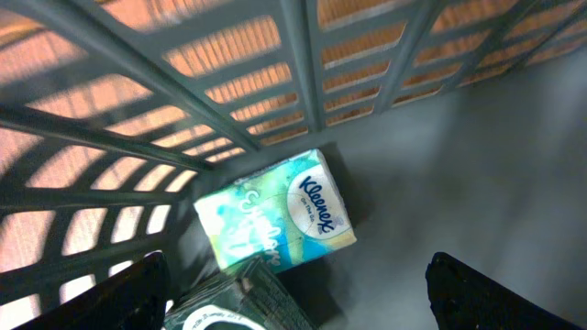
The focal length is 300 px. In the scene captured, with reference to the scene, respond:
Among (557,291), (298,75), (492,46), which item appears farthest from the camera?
(557,291)

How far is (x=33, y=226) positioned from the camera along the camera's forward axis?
0.315ft

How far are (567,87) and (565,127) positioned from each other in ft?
0.075

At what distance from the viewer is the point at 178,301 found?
164mm

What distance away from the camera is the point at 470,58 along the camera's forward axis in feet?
0.411

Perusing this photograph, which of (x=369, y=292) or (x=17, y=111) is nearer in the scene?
(x=17, y=111)

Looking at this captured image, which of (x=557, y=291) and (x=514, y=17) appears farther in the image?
(x=557, y=291)

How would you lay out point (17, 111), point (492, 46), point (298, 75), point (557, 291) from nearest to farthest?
1. point (17, 111)
2. point (298, 75)
3. point (492, 46)
4. point (557, 291)

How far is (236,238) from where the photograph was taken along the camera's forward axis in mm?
156

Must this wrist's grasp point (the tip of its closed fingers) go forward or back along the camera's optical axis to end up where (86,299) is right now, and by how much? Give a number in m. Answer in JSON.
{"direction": "back", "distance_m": 0.028}

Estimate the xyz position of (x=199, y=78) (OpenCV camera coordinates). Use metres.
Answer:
(-0.026, -0.023, 0.079)

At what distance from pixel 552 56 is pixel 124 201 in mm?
227

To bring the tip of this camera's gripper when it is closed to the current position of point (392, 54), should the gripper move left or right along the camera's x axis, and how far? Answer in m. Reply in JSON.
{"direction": "right", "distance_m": 0.033}

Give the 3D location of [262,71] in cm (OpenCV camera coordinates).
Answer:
(-1.0, -2.7, 8.6)

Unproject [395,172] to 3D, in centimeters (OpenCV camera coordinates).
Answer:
(5.9, 0.4, 17.5)

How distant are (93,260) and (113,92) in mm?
84

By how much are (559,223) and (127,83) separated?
21.8 cm

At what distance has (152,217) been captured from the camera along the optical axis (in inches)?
6.05

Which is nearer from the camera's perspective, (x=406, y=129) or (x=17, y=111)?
(x=17, y=111)

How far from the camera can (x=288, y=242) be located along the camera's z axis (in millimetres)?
153

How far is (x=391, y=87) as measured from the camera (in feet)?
0.434

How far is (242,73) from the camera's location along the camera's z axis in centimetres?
8.4

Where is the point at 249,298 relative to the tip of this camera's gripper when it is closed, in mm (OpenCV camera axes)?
(-20, 26, 38)

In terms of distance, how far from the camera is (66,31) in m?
0.051

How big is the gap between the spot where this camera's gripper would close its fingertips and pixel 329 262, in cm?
8.6

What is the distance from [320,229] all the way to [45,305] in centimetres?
11.2

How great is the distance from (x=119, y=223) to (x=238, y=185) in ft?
0.187
